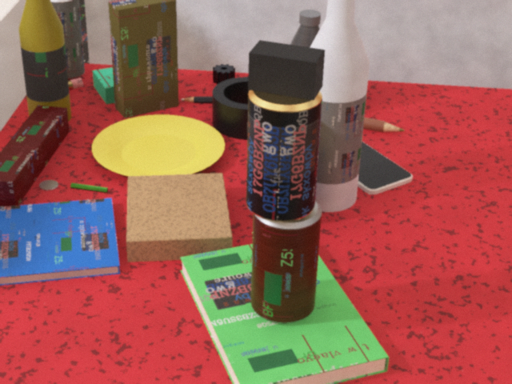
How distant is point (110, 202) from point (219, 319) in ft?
0.874

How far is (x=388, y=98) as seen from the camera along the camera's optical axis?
140.4 cm

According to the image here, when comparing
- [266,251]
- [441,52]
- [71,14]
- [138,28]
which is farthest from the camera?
[441,52]

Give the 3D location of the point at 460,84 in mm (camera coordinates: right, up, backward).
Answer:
(391, 206, -1739)

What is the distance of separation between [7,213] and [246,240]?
0.287m

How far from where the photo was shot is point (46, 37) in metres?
1.226

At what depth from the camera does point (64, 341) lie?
2.989 ft

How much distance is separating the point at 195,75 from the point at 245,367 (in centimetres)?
70.1

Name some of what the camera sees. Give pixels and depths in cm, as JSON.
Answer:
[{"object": "box", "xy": [286, 70], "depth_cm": 78.5}]

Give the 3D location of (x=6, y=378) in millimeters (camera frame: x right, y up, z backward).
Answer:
(-238, -177, -865)

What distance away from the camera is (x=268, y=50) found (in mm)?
792

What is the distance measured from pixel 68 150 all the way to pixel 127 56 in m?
0.158

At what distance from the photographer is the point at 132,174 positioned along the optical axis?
3.818ft

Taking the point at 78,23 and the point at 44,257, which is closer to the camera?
the point at 44,257

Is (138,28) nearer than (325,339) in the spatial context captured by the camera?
No

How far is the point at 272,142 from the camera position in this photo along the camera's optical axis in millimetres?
801

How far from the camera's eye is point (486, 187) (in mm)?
1184

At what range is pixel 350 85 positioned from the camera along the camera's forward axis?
1037 millimetres
